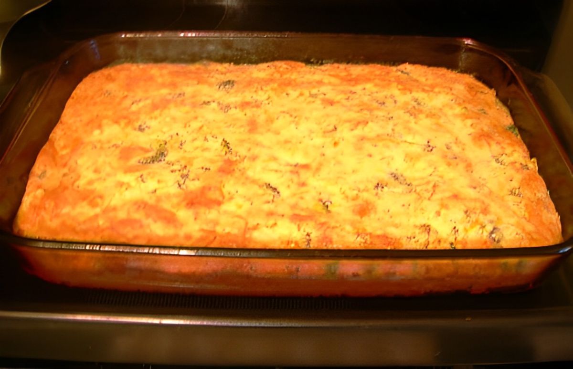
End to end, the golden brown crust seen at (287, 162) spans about 31.5 cm.
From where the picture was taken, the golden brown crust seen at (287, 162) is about 42.5 cm away.
